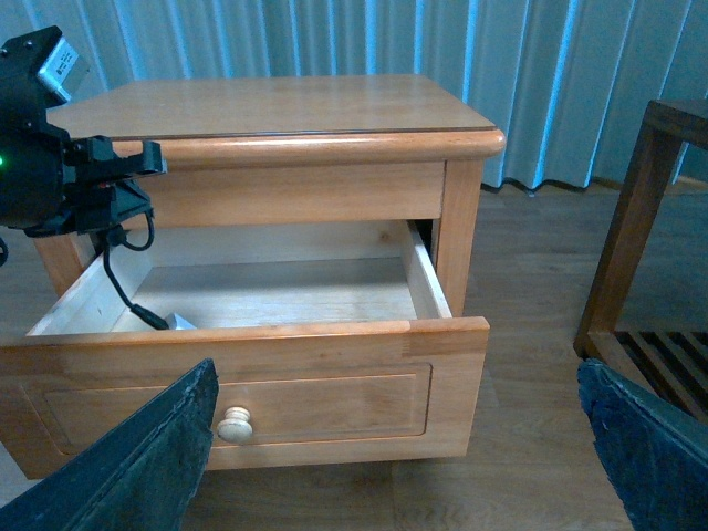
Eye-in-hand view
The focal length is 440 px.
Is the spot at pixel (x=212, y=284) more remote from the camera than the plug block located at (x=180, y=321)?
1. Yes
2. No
1.
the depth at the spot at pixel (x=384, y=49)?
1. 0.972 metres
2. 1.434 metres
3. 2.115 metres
2.
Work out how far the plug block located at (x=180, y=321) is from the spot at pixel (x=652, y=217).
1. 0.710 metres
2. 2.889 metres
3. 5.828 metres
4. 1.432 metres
1.
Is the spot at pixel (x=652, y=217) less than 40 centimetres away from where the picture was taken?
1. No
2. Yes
1.
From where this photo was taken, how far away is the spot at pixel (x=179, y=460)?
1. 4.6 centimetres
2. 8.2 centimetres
2.
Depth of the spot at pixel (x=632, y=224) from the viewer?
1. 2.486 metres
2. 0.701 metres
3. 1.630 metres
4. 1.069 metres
2.
